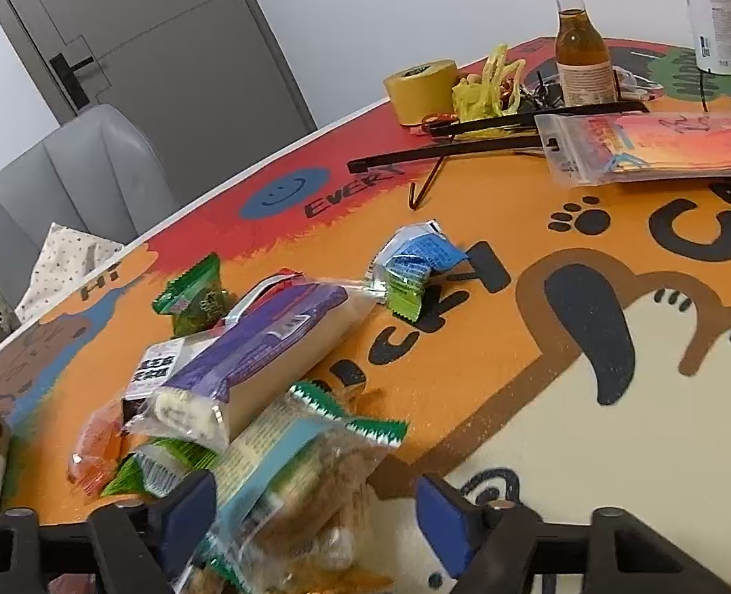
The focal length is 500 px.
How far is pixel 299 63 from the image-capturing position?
1779 mm

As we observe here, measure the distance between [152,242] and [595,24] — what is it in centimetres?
72.2

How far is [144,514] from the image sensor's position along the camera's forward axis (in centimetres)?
9.2

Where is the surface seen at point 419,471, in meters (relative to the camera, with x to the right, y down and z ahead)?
(0.023, 0.070, 0.197)

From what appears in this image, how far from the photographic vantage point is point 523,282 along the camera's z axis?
0.27 meters

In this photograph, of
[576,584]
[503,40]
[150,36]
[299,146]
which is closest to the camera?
[576,584]

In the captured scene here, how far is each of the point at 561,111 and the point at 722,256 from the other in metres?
0.21

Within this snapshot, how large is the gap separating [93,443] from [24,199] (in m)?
0.95

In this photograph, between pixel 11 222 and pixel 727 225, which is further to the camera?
pixel 11 222

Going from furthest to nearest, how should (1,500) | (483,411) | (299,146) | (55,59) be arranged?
1. (55,59)
2. (299,146)
3. (1,500)
4. (483,411)

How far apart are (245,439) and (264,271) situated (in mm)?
204

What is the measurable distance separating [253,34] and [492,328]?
1938 mm

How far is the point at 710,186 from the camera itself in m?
0.28

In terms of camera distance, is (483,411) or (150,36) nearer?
(483,411)

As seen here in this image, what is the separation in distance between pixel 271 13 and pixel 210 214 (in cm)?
155.0

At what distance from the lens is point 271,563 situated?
14.9 cm

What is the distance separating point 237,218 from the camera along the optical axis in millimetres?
474

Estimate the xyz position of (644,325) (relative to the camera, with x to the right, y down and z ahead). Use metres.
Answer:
(0.133, 0.010, 0.214)

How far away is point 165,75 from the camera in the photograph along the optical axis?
5.559ft

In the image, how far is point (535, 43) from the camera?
0.68 meters

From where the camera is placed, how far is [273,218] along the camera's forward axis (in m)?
0.44

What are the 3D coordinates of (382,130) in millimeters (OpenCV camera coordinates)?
(21, -181, 532)

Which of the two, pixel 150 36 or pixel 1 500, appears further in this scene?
pixel 150 36
